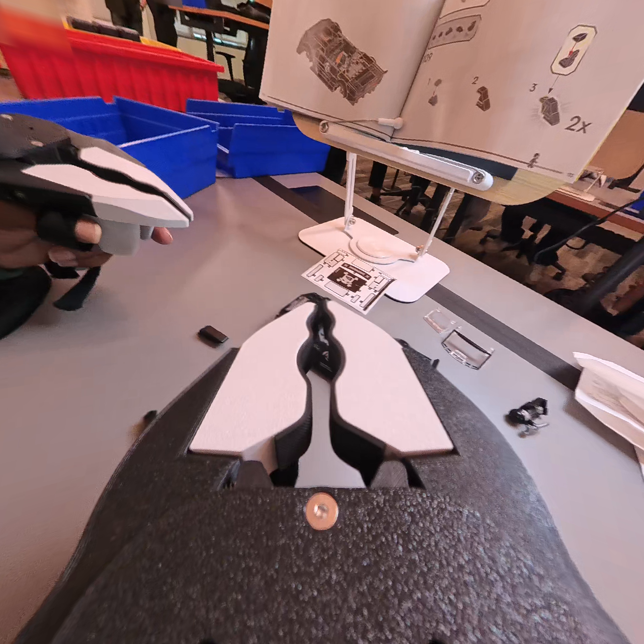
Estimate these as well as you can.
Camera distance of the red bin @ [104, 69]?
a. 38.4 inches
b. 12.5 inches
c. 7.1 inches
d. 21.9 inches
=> d. 21.9 inches
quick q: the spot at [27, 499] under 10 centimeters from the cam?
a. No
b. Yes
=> a. No
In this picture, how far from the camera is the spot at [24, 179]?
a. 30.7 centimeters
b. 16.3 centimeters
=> b. 16.3 centimeters
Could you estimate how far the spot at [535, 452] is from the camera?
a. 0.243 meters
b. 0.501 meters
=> a. 0.243 meters
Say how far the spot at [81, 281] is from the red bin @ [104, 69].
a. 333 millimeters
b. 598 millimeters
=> b. 598 millimeters
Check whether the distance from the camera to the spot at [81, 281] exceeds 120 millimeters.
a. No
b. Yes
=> b. Yes
